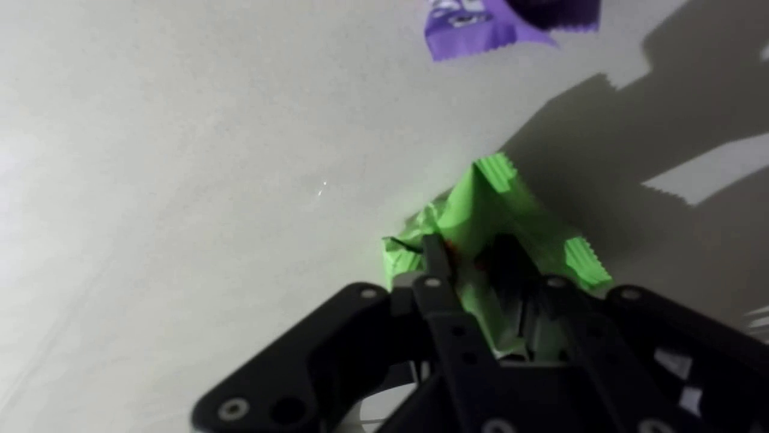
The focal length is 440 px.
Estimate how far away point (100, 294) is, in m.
0.222
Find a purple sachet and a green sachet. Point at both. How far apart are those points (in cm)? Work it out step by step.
Purple sachet: pixel (473, 26), depth ≈ 12.7 cm
Green sachet: pixel (489, 206), depth ≈ 15.8 cm
Offset in the image plane ≈ 5.2 cm
Depth offset = 15.8 - 12.7 = 3.1 cm
Total distance = √(offset in the image plane² + depth offset²) = √(5.2² + 3.1²) = 6.1 cm
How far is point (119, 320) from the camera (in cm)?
23.6
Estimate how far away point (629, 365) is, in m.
0.087
